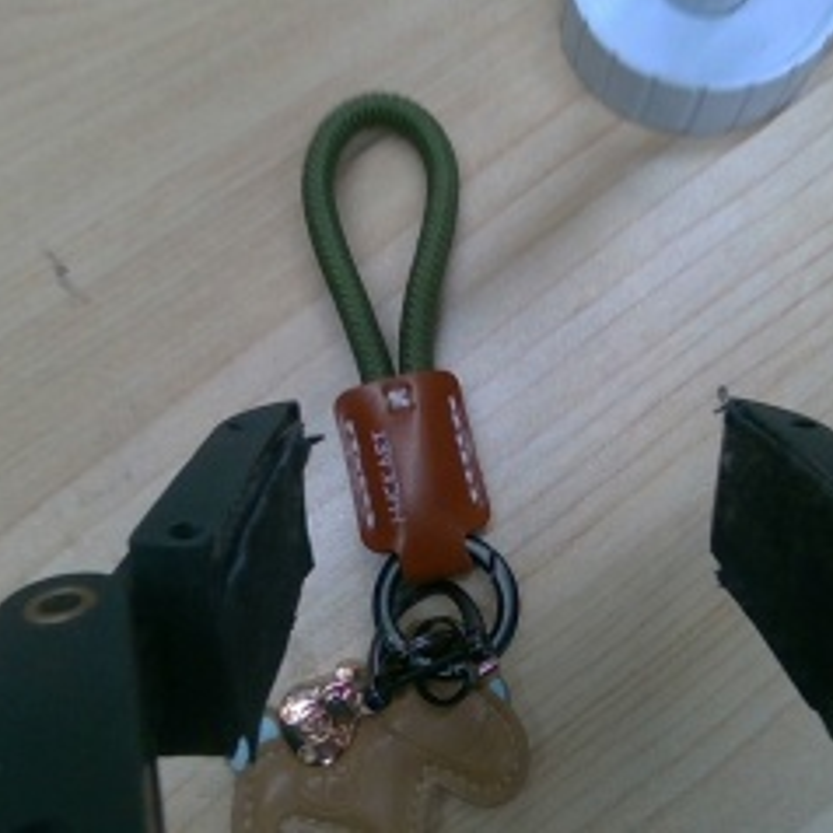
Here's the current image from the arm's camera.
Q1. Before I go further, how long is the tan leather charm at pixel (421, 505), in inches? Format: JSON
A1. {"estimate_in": 1.5}

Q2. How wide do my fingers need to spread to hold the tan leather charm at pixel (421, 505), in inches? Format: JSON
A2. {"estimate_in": 1.0}

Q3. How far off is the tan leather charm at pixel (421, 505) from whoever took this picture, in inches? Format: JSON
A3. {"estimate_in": 5.6}

